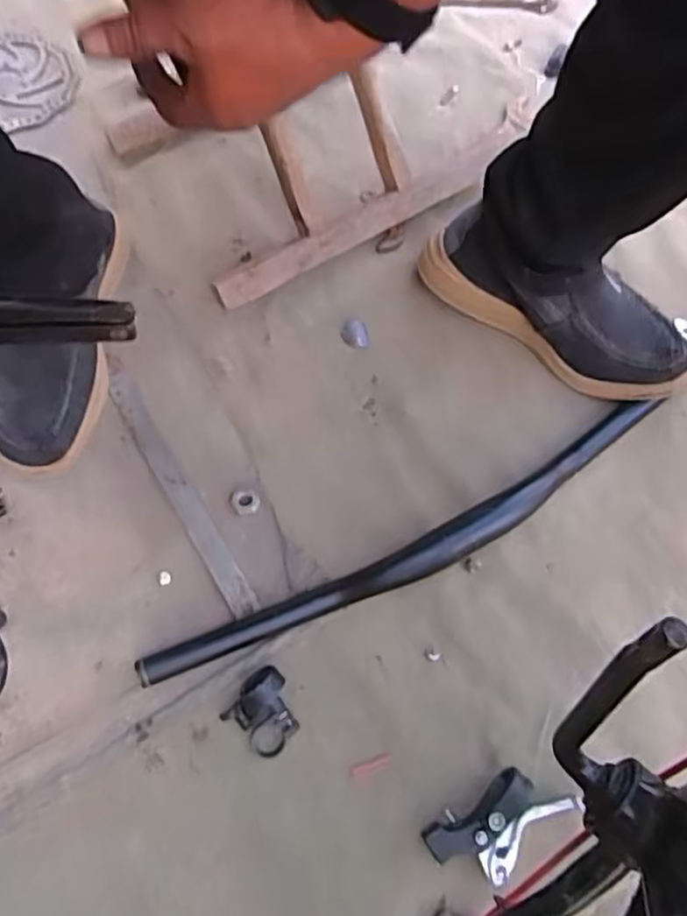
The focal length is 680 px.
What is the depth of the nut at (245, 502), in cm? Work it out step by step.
Opposite edges: (229, 502), (260, 502)
Real span ≈ 2.6 cm
Apparent span = 260 - 229 = 31 px
Depth = focal length · real span / apparent span = 680 · 2.6 / 31 = 57.0 cm
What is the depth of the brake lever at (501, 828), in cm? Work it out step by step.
Opposite edges: (422, 839), (582, 804)
Real span ≈ 11.4 cm
Apparent span = √((582 - 422)² + (839 - 804)²) = 164 px
Depth = focal length · real span / apparent span = 680 · 11.4 / 164 = 47.3 cm
